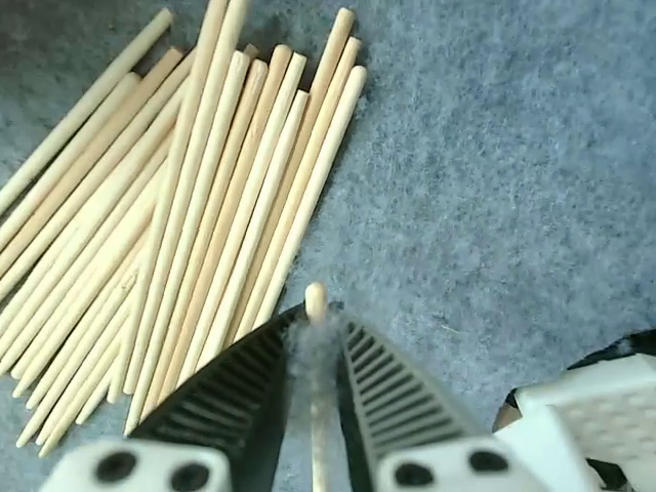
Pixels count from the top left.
Find the depth of the carpet @ (492,154).
A. 0.314m
B. 0.043m
C. 0.083m
D. 0.162m
Answer: D
How far is the spot at (573,272) away from the carpet @ (492,154)?
A. 0.056m
B. 0.030m
Answer: A
If you measured from the camera, would the spot at (644,468) or the spot at (368,345) be closer?
A. the spot at (644,468)
B. the spot at (368,345)
Answer: B
The spot at (232,399) closer than 0.2m to the lens?
A. No
B. Yes
Answer: B
